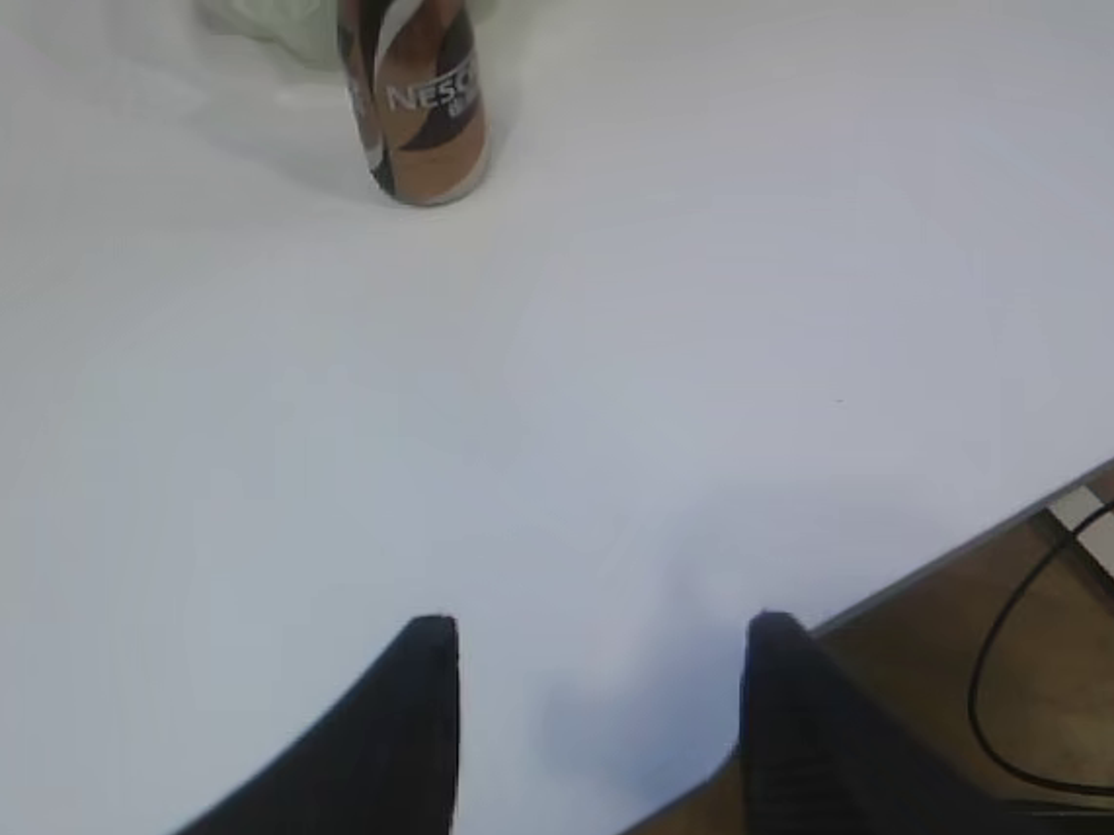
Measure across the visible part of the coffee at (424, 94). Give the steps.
Physical span ≈ 5.4 cm
Opposite edges: (355, 105), (478, 86)
Span in pixels = √((478 − 355)² + (105 − 86)²) = 124 px
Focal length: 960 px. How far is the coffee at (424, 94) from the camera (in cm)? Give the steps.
Depth = focal length × physical span / span in pixels = 960 × 5.4 / 124 = 41.8 cm
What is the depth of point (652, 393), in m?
0.399
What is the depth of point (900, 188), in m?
0.458
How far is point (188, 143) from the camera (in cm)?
48.5
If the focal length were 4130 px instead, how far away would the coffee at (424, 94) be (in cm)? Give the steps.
Depth = focal length × physical span / span in pixels = 4130 × 5.4 / 124 = 179.9 cm
